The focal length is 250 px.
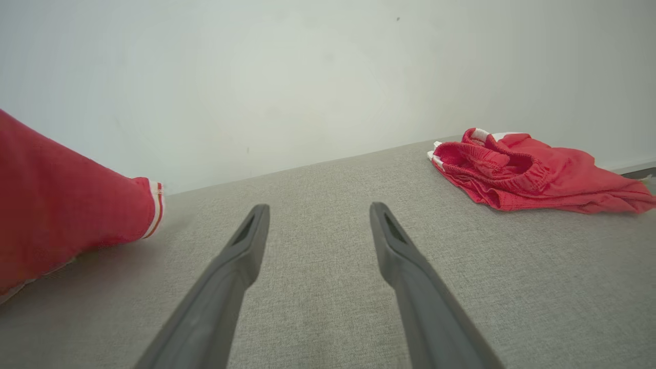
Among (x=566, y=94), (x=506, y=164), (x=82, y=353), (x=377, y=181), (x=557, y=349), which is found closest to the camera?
(x=557, y=349)

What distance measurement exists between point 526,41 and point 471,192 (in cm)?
46.9

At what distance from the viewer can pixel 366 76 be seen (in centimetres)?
53.1

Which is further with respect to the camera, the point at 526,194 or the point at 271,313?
the point at 526,194

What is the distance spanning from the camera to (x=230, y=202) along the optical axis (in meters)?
0.36

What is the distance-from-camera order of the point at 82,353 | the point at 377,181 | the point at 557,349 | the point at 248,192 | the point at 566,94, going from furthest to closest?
the point at 566,94
the point at 248,192
the point at 377,181
the point at 82,353
the point at 557,349

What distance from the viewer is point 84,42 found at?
47.4 centimetres

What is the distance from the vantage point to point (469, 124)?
58.5cm

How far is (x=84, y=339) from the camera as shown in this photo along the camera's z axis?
0.676 ft

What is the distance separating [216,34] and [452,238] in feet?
1.84

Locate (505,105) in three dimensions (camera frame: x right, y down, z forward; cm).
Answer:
(40.5, -23.0, 56.4)

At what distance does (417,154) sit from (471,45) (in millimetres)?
309

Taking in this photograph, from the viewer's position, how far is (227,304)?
0.07 meters

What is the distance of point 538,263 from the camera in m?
0.20

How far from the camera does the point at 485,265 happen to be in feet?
0.67

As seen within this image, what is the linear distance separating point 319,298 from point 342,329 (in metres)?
0.03

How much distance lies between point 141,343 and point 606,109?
0.96 metres

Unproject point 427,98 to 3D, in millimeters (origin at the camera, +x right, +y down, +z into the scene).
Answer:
(220, -239, 555)

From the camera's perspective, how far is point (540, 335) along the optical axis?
6.07 inches

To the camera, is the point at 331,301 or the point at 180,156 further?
the point at 180,156

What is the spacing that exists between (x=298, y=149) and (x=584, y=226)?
515 millimetres

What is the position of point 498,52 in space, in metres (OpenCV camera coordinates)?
(0.356, -0.322, 0.511)
